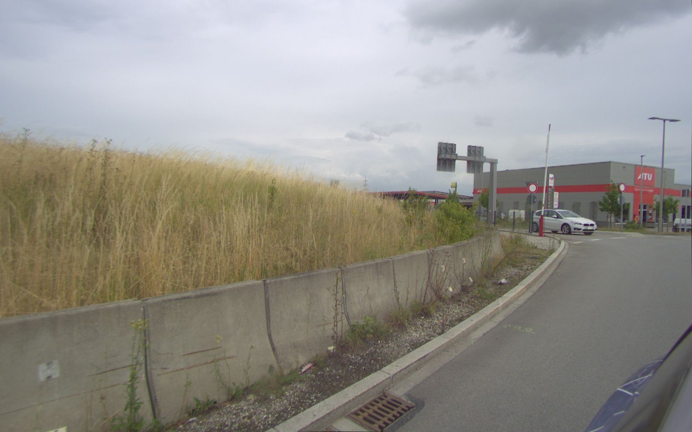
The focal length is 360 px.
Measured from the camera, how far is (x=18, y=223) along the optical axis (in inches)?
173

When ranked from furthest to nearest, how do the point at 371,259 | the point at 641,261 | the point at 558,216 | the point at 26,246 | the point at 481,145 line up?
the point at 481,145 > the point at 558,216 > the point at 641,261 > the point at 371,259 > the point at 26,246

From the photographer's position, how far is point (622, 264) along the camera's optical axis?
889cm

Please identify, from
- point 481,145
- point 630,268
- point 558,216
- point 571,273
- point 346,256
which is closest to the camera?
point 346,256

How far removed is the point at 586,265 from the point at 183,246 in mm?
9180

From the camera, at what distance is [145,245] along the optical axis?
4091 mm

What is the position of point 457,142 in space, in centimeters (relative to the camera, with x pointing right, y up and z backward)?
(1270, 732, -3917)

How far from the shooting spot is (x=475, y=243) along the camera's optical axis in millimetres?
6771

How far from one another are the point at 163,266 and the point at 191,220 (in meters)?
1.63

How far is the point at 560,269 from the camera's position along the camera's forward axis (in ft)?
27.5

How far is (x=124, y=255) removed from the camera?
3.33 meters

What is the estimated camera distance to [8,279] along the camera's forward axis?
3081mm

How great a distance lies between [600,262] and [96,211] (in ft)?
36.0

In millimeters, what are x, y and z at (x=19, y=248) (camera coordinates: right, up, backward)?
(-3161, -350, -3513)

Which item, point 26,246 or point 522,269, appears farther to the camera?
point 522,269

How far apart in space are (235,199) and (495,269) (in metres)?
5.58

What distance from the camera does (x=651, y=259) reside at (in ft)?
32.6

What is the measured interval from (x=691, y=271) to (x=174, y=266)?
1050cm

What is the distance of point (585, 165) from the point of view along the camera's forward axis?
172 feet

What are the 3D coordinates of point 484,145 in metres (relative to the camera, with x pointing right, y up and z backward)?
(16.16, 7.15, -40.38)

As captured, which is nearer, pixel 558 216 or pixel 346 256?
pixel 346 256

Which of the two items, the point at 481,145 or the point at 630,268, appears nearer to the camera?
the point at 630,268

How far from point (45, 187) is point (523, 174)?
6745cm
